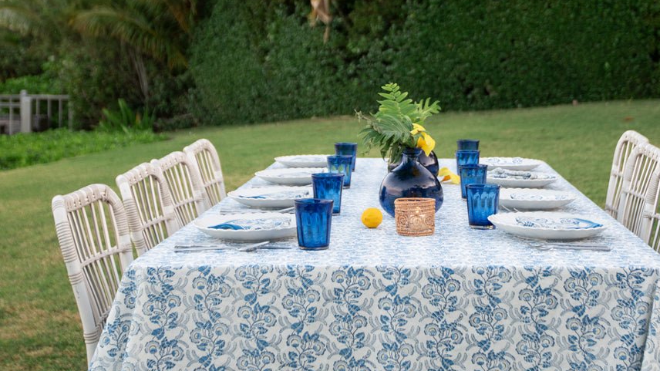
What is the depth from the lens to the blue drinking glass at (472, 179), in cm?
281.8
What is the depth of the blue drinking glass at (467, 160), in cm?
341.6
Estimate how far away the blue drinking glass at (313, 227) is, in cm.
216.2
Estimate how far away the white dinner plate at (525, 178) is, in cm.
330.5
